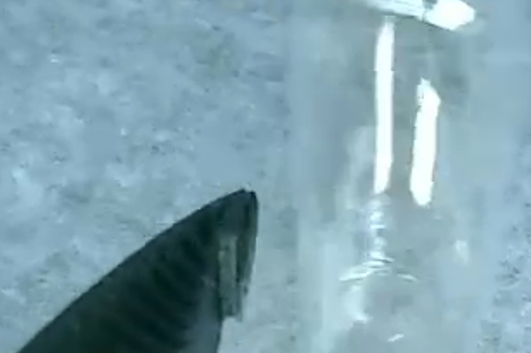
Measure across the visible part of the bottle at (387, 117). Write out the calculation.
Actual size ≈ 5.1 cm
Opposite edges: (291, 117), (524, 117)
Size in pixels = 524 − 291 = 233 px
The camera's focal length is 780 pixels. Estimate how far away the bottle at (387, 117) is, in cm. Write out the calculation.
Depth = focal length × actual size / size in pixels = 780 × 5.1 / 233 = 17.1 cm
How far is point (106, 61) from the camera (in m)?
0.17
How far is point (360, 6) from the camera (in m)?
0.16
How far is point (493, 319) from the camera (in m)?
0.20
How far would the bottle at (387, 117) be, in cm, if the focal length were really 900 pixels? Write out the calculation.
Depth = focal length × actual size / size in pixels = 900 × 5.1 / 233 = 19.7 cm
